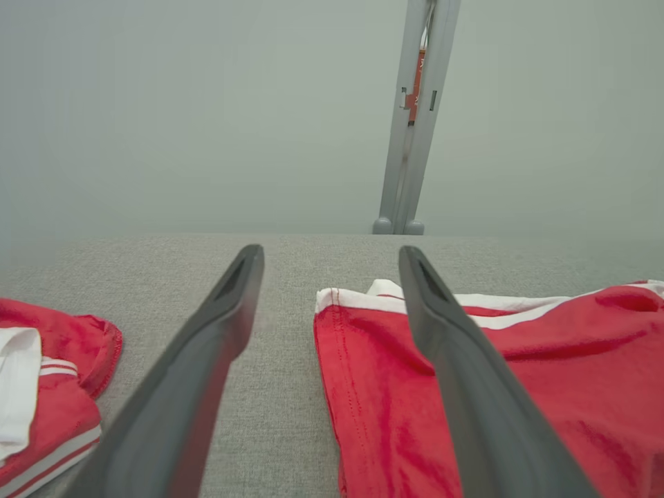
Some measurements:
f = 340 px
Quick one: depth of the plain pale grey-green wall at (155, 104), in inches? 22.4 in
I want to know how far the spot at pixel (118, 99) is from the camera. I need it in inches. 22.0 in
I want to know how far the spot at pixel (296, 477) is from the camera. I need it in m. 0.180 m
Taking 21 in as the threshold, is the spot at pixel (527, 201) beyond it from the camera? yep
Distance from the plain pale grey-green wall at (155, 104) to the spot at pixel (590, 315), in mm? 658 mm
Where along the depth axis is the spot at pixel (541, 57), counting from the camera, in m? 0.567 m
